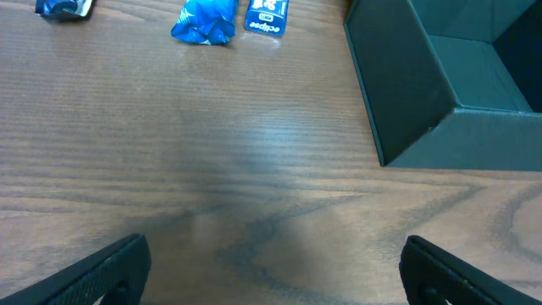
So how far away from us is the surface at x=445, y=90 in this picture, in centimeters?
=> 16.4 centimeters
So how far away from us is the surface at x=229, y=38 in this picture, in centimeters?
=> 24.6 centimeters
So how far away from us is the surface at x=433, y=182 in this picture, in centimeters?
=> 22.7 centimeters
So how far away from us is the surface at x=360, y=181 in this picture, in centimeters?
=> 21.5 centimeters
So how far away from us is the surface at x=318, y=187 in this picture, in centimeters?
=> 20.6 centimeters
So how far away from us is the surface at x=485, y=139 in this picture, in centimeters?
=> 18.6 centimeters
